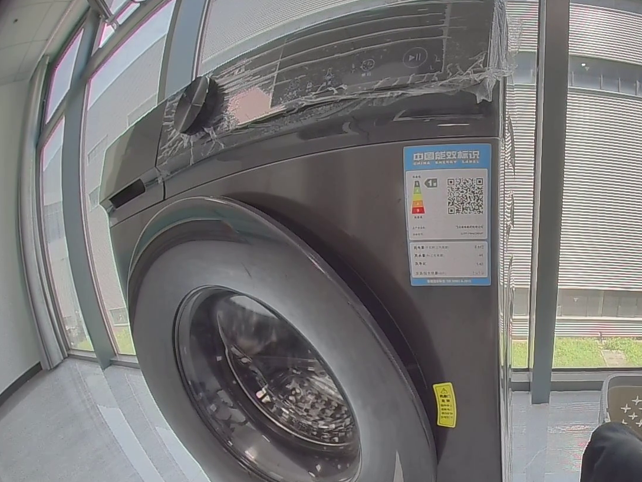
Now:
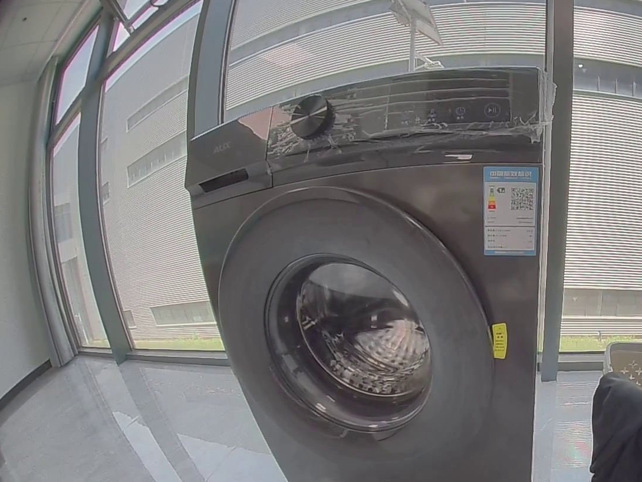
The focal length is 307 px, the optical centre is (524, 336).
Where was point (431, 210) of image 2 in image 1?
[332, 219]
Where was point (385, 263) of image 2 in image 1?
[276, 300]
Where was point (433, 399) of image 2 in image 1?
[366, 469]
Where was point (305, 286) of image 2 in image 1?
[218, 318]
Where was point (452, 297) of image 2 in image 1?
[362, 353]
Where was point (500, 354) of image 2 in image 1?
[448, 421]
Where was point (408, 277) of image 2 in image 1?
[305, 320]
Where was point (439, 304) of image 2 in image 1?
[348, 359]
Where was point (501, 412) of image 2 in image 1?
out of view
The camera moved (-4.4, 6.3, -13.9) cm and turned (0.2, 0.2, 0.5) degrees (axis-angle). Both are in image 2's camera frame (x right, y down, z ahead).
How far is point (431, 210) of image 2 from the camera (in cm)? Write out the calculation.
In image 1: (332, 219)
Lens distortion: too large to triangulate
Depth by eye ≈ 35.8 cm
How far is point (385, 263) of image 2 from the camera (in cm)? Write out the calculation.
In image 1: (276, 300)
Lens distortion: too large to triangulate
Depth by eye ≈ 36.3 cm
